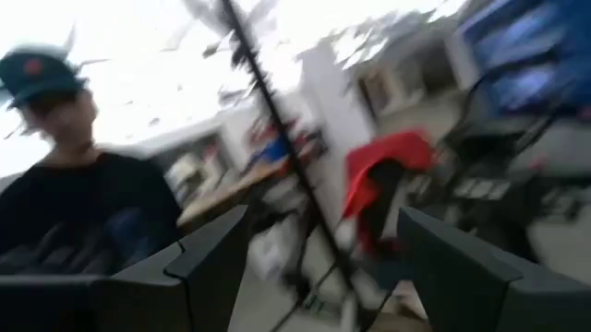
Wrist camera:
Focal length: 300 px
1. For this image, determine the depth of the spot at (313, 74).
443.4 centimeters.
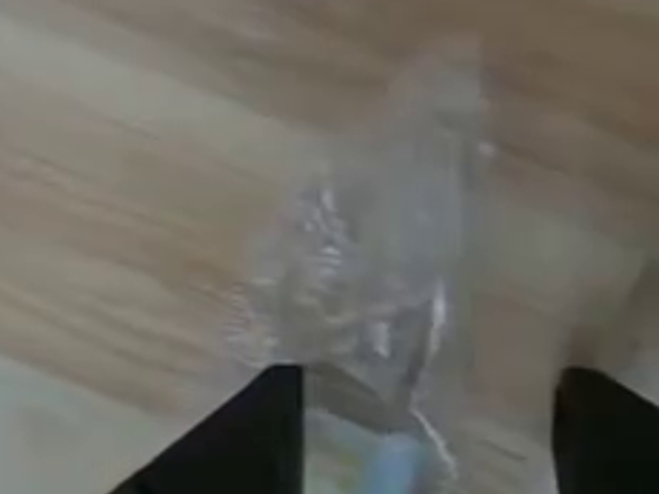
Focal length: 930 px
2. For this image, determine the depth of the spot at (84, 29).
10.1 centimeters.
